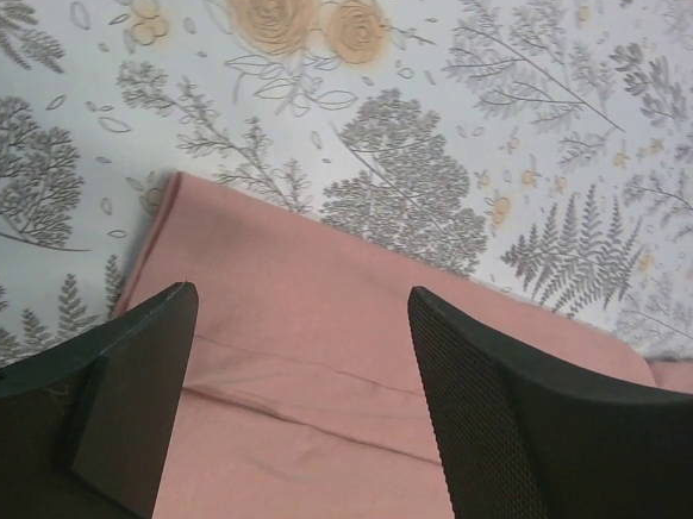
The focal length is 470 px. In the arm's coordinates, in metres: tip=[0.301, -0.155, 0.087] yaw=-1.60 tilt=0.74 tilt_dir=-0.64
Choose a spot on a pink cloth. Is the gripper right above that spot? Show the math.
Pink cloth: pixel (303, 424)
Spot straight below the gripper: (225, 237)
Gap right in the image ≈ 0.040 m
Gap up in the image ≈ -0.117 m
Image right, in the arm's axes = (cos(yaw), sin(yaw)) = (cos(-1.60), sin(-1.60)) = (-0.029, -1.000)
Image up, in the arm's axes = (-sin(yaw), cos(yaw)) = (1.000, -0.029)
Move = gap right * image right + gap up * image up = 0.040 * (-0.029, -1.000) + (-0.117) * (1.000, -0.029) = (-0.118, -0.037) m
Goal = tip + move = (0.301, -0.155) + (-0.118, -0.037) = (0.183, -0.192) m
Length of the move = sqrt((-0.118)^2 + (-0.037)^2) = 0.124 m
Lined up (within 0.02 m)? 0.124 >= 0.02, so no
